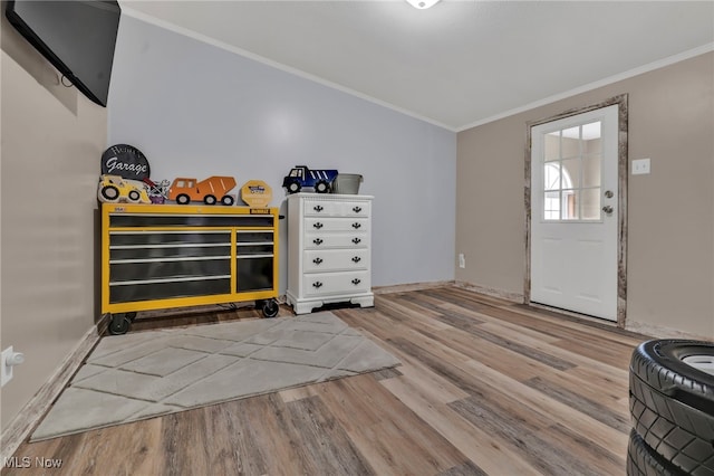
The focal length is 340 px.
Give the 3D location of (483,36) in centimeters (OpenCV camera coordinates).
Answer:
(91, -145, 243)

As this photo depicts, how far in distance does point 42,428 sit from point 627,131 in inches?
145

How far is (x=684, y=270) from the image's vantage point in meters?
2.23

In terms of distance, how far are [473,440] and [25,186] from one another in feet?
6.16

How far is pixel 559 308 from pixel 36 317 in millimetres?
3493

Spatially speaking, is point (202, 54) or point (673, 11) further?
point (202, 54)

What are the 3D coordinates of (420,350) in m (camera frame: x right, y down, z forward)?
(0.38, 0.68, 2.04)

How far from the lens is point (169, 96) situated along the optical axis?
2826mm

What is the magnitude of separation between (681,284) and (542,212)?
1.13m

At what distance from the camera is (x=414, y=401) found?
4.75ft

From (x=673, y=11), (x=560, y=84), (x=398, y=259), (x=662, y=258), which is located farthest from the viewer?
(x=398, y=259)

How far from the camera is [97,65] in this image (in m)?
1.80

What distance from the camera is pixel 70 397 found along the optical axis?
4.74 feet

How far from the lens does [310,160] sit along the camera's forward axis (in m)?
3.35

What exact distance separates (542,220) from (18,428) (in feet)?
11.8

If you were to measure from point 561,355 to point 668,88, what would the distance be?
1963 mm

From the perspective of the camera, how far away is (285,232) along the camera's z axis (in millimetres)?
3275

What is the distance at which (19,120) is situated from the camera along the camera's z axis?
1205mm

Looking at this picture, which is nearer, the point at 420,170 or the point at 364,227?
the point at 364,227

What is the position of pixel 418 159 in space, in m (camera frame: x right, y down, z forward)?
(0.72, -0.91, 3.92)

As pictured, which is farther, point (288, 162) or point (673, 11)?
point (288, 162)

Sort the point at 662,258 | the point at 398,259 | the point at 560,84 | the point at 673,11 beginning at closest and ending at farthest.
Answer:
the point at 673,11 < the point at 662,258 < the point at 560,84 < the point at 398,259

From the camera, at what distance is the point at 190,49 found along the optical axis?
114 inches
